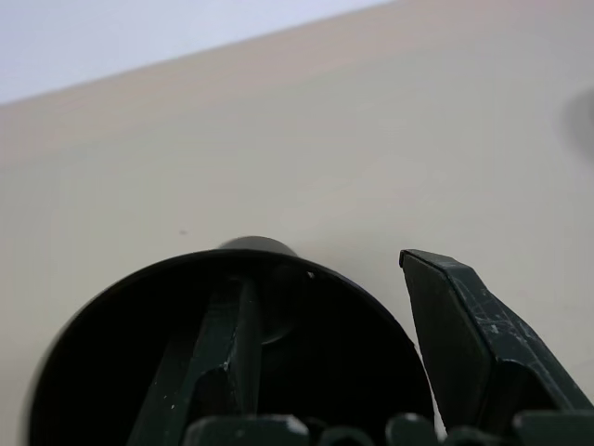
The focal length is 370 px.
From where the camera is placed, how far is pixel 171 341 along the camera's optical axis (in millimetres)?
67

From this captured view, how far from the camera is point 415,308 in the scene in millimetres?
92

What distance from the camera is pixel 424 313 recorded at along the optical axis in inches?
3.34

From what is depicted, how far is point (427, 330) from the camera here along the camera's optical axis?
0.269 feet

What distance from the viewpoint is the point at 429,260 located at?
0.085 m

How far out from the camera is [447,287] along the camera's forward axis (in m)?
0.073

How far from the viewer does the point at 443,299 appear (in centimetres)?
7.4

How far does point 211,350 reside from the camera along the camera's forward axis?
0.063 meters

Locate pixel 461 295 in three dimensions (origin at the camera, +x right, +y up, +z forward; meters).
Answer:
(0.032, -0.013, 0.070)

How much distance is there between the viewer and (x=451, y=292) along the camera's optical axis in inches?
2.82
